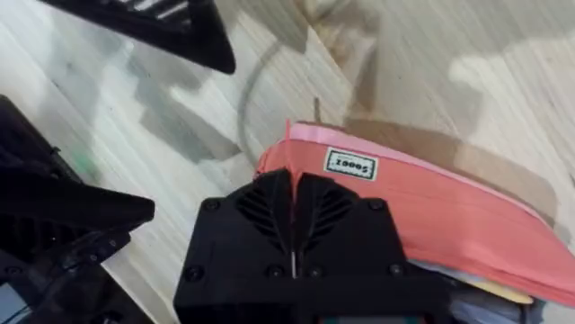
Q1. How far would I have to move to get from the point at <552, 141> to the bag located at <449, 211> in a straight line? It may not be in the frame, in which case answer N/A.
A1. 3.9 inches

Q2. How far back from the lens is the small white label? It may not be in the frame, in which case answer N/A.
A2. 9.1 inches

